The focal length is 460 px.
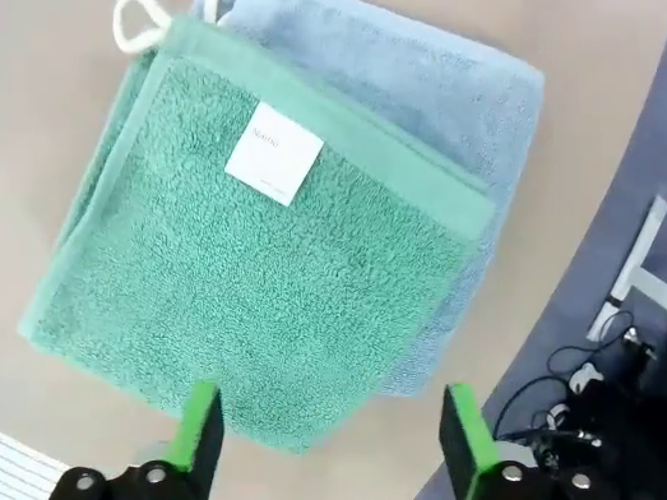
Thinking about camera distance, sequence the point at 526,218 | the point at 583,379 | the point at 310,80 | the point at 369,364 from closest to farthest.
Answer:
1. the point at 310,80
2. the point at 369,364
3. the point at 526,218
4. the point at 583,379

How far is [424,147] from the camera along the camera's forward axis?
18.5cm

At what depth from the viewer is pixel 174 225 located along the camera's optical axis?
0.619 ft

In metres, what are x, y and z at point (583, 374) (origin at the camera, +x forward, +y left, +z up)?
(1.316, -0.817, -0.400)

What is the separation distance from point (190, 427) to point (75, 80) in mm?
192

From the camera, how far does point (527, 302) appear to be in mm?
262

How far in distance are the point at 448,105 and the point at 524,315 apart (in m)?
0.14

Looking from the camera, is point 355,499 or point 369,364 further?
point 355,499

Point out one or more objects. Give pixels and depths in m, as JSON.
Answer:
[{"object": "mint green towel", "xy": [259, 296], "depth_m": 0.200}, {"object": "pale blue-grey towel", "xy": [398, 78], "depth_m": 0.199}]

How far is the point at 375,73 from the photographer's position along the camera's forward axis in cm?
19.9

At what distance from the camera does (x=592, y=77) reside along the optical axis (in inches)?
8.67

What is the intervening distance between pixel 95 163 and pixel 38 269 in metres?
0.10

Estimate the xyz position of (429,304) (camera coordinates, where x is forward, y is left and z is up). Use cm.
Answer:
(20.3, -4.3, -2.4)

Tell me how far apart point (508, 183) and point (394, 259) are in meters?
0.07

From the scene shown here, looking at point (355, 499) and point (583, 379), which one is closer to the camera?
point (355, 499)

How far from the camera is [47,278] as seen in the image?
179 mm

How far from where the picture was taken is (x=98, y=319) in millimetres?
190

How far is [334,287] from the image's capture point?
0.655 feet
